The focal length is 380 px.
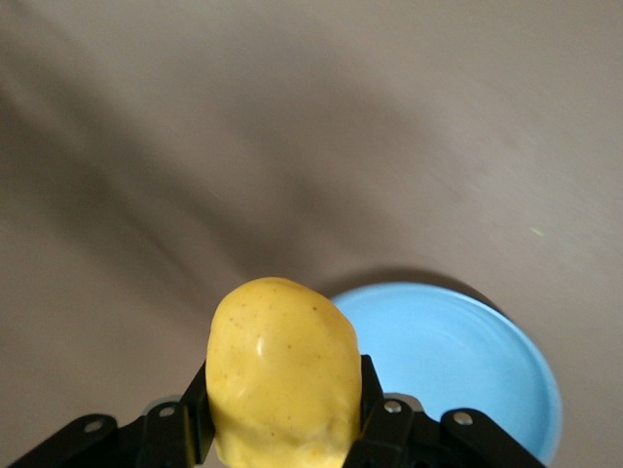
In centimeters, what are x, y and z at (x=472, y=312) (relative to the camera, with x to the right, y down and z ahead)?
(11.1, 5.4, 26.4)

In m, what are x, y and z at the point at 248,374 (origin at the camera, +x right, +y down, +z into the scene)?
(-0.021, 0.045, 0.121)

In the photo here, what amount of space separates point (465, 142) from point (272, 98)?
0.450 feet

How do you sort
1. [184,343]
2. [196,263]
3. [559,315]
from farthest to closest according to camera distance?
[184,343] → [196,263] → [559,315]

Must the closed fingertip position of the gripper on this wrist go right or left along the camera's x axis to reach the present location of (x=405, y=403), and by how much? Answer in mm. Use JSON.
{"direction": "right", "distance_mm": 39}

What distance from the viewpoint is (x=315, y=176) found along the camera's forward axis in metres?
0.275

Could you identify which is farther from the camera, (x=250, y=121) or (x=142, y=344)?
(x=142, y=344)

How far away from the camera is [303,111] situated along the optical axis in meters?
0.267

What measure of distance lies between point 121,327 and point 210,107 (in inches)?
8.58

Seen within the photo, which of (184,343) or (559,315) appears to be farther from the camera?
(184,343)

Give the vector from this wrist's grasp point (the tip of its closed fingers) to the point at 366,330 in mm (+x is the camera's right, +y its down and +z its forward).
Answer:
(51, 12, 122)

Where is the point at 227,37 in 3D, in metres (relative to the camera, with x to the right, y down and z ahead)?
(-0.062, -0.141, 0.267)

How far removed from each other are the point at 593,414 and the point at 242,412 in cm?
27.9

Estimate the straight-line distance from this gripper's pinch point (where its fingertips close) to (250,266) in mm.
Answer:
149

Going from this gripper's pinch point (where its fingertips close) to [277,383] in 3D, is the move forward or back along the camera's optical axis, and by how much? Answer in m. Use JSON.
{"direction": "back", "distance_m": 0.044}

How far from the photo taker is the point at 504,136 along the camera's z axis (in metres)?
0.242

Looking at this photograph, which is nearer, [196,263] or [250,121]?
[250,121]

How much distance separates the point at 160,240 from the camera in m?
0.317

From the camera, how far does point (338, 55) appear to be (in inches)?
9.95

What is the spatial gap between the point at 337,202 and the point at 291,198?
3.5 centimetres

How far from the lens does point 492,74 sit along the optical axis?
235 millimetres

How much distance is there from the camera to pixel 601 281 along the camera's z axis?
0.814 ft

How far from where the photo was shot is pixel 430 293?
0.265 metres

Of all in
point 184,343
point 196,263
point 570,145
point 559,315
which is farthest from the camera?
point 184,343

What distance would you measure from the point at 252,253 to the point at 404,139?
14.3 centimetres

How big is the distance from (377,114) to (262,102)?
83 mm

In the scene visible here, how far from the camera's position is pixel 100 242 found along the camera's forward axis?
33.1 centimetres
